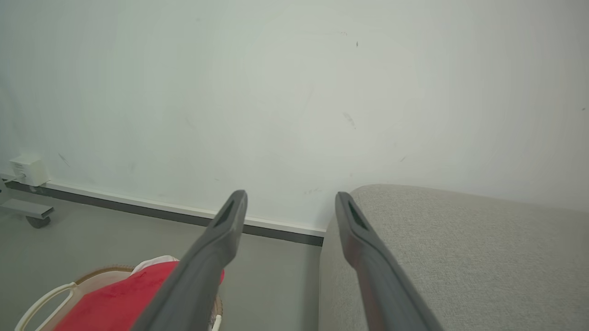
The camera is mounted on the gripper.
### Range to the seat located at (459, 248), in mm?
300

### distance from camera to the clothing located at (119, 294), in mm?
402

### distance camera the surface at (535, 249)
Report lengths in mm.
292

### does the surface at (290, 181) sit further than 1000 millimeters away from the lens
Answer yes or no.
No.

